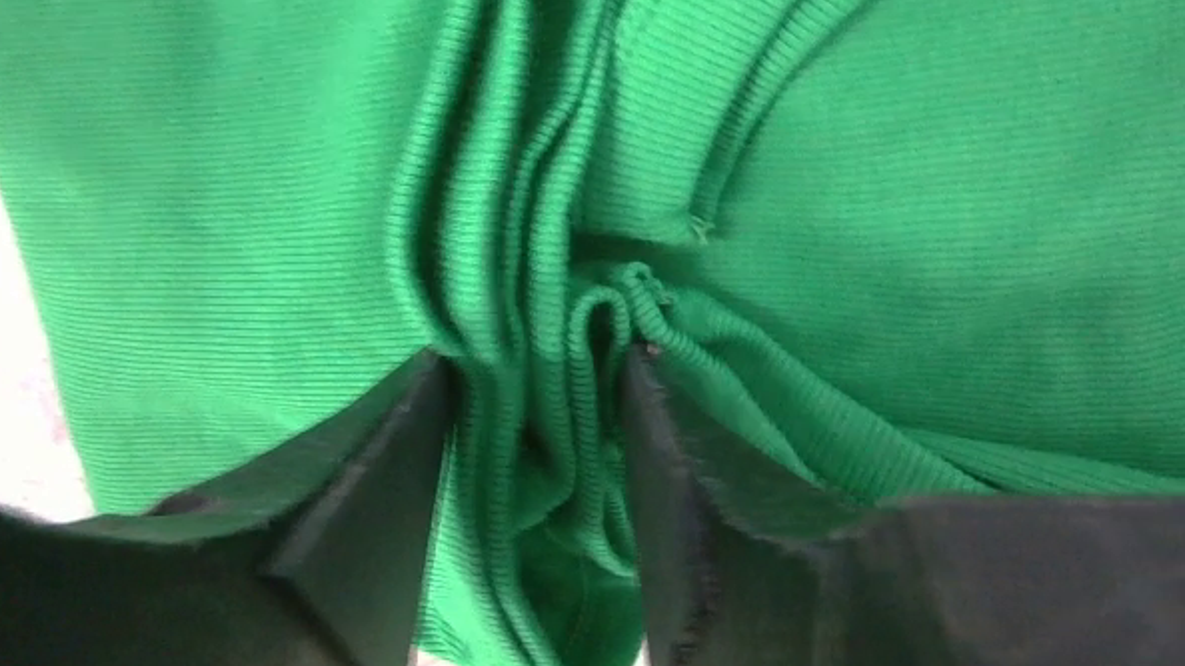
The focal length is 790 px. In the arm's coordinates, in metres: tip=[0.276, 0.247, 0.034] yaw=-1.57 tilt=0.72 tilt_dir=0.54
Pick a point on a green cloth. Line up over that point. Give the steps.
Green cloth: pixel (778, 87)
Where the gripper would land: (533, 365)
Gap right in the image: about 0.041 m
Gap up in the image: about 0.052 m
Image right, in the arm's axes = (cos(yaw), sin(yaw)) = (cos(-1.57), sin(-1.57)) = (0.001, -1.000)
Image up, in the arm's axes = (-sin(yaw), cos(yaw)) = (1.000, 0.001)
Move = gap right * image right + gap up * image up = 0.041 * (0.001, -1.000) + 0.052 * (1.000, 0.001) = (0.052, -0.041) m
Target = tip + move = (0.276, 0.247) + (0.052, -0.041) = (0.328, 0.206) m
Distance to move = sqrt(0.052^2 + (-0.041)^2) = 0.066 m
Lined up before the move (within 0.02 m)? 0.066 >= 0.02, so no
